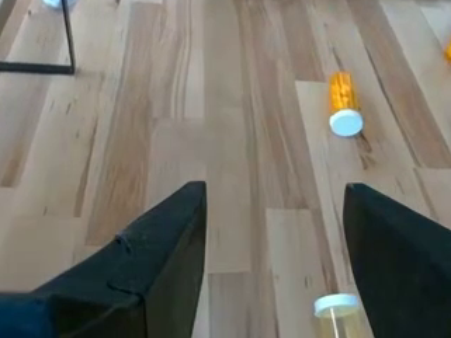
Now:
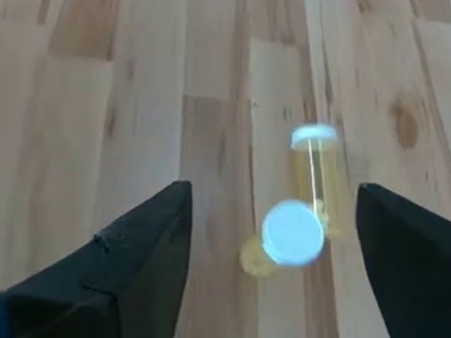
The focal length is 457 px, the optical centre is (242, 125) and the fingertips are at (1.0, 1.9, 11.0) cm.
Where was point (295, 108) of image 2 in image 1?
[315, 274]
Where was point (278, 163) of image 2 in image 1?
[305, 336]
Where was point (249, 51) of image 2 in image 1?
[266, 221]
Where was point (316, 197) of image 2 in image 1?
out of view
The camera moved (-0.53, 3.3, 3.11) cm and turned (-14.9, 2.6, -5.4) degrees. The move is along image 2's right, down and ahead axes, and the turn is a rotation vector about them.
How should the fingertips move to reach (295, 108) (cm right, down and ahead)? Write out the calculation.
In image 1: (315, 274)
Lens distortion: small
Corrected for the turn = (315, 274) rotated by (14.9, -2.6, 5.4) degrees = (283, 155)
Disparity in y = 155 - 108 = 47 px
Pixels from centre = 155 - 125 = 30 px
Depth = (focal length * move down - pixels from centre * move ahead) / disparity = (457 * 3.3 - 30 * 3.11) / 47 = (1508.1 - 93.3) / 47 = 1414.8 / 47 = 30.1 cm
Right of the camera = (x - centre x) * depth / focal length = (295 - 242) * 30.1 / 457 = 3.5 cm
Down from the camera = (y - centre y) * depth / focal length = (108 - 125) * 30.1 / 457 = -1.1 cm
From the fingertips = (right, down, depth) - fingertips = (3.5, -1.1, 30.1) - (1.0, 1.9, 11.0) = (2.5, -3.0, 19.1) cm
Between the fingers? no
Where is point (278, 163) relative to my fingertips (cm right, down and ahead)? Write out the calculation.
In image 1: (305, 336)
Lens distortion: small
Corrected for the turn = (305, 336) rotated by (14.9, -2.6, 5.4) degrees = (267, 208)
Disparity in y = 208 - 163 = 45 px
Pixels from centre = 208 - 125 = 83 px
Depth = (focal length * move down - pixels from centre * move ahead) / disparity = (457 * 3.3 - 83 * 3.11) / 45 = (1508.1 - 258.13) / 45 = 1249.97 / 45 = 27.8 cm
Right of the camera = (x - centre x) * depth / focal length = (278 - 242) * 27.8 / 457 = 2.2 cm
Down from the camera = (y - centre y) * depth / focal length = (163 - 125) * 27.8 / 457 = 2.3 cm
From the fingertips = (right, down, depth) - fingertips = (2.2, 2.3, 27.8) - (1.0, 1.9, 11.0) = (1.2, 0.4, 16.8) cm
Between the fingers? no
